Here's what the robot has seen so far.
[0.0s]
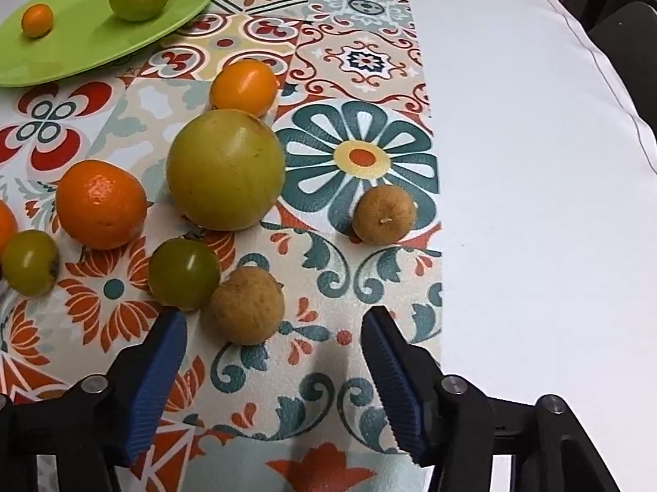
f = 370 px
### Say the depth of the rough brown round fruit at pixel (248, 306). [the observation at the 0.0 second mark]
120 mm

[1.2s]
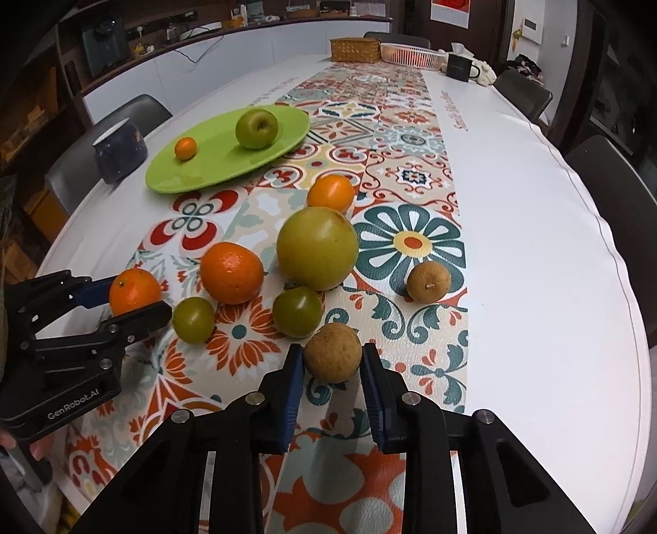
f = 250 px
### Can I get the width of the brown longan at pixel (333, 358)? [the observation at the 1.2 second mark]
26 mm

